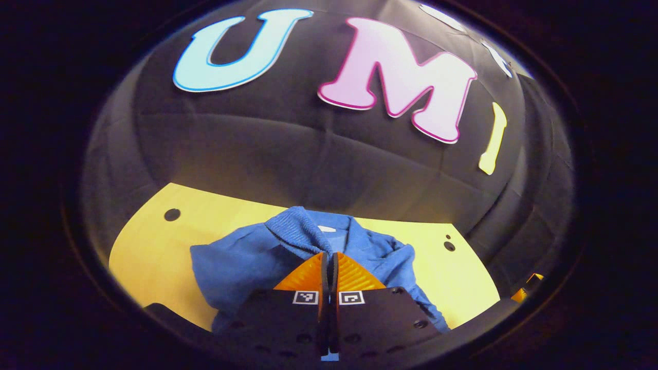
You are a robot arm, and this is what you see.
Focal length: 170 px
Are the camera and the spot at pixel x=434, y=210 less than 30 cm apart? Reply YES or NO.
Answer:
NO
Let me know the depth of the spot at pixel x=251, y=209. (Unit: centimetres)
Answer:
40.1 cm
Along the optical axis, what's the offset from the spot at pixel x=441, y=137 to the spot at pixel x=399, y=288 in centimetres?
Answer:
-26.1 cm
